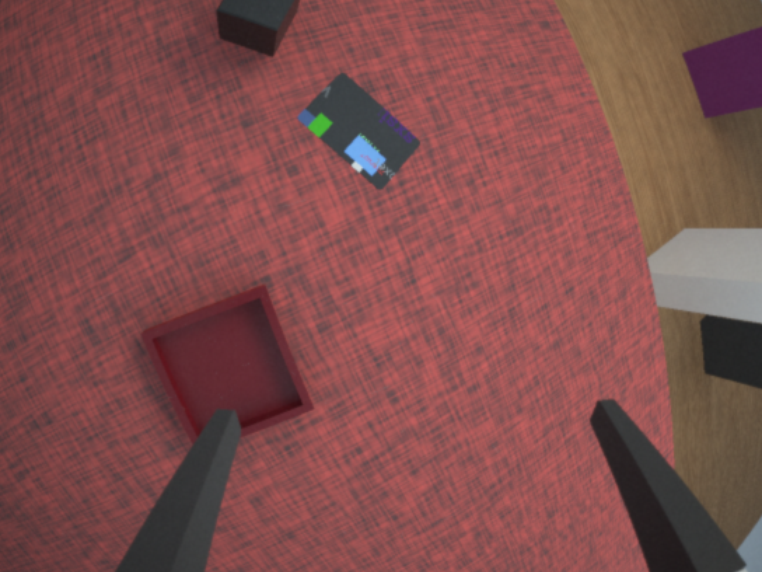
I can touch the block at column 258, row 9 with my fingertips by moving ninety-four millimetres left, one hundred forty millimetres up and two hundred thirteen millimetres forward.
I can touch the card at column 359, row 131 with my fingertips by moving twenty-eight millimetres left, forty-five millimetres up and two hundred forty-seven millimetres forward.
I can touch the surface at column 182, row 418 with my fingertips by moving one hundred fifty-seven millimetres left, one hundred twenty-seven millimetres down and one hundred sixteen millimetres forward.
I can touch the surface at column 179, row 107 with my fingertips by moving one hundred sixty millimetres left, seventy-six millimetres up and two hundred seventeen millimetres forward.
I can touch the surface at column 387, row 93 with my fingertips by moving six millimetres left, seventy-four millimetres up and two hundred sixty-seven millimetres forward.
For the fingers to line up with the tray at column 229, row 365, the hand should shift one hundred twenty-four millimetres left.
